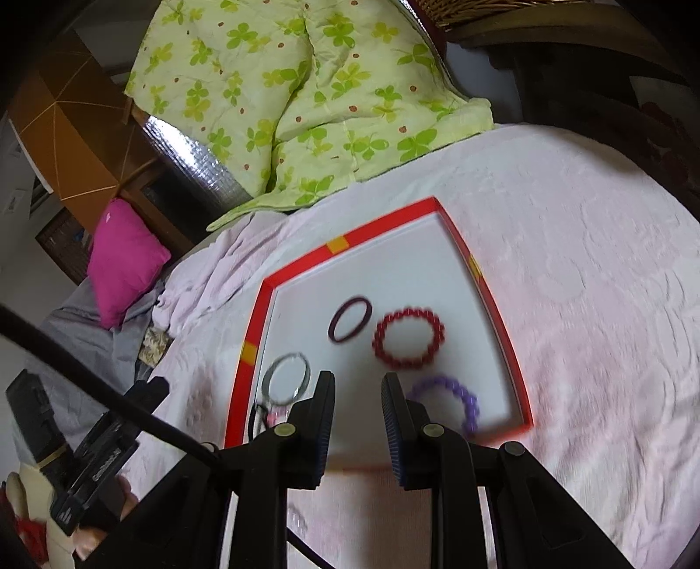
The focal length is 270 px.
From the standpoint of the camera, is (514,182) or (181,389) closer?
(514,182)

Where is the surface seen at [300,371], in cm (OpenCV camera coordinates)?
(-5.6, 6.5, 26.9)

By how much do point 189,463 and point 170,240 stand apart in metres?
0.98

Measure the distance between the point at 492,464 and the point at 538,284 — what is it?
0.19m

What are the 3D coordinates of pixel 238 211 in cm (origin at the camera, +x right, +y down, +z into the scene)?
(-30.6, -25.7, 62.8)

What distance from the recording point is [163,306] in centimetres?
61.4

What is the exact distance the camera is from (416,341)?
221 mm

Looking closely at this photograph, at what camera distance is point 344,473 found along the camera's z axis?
0.603ft

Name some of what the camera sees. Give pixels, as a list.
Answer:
- dark ring (350,320)

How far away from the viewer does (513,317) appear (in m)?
0.20

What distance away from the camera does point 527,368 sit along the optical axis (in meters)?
0.17

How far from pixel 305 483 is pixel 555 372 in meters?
0.18

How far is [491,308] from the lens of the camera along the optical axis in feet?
0.61

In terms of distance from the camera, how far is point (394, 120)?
53.7 cm

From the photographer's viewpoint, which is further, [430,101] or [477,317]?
[430,101]

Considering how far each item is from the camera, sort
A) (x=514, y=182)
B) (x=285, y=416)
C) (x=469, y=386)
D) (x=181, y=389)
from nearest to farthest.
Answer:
(x=469, y=386) → (x=285, y=416) → (x=514, y=182) → (x=181, y=389)

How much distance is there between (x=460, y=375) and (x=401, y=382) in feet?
0.16

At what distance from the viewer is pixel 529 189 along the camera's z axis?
0.26 meters
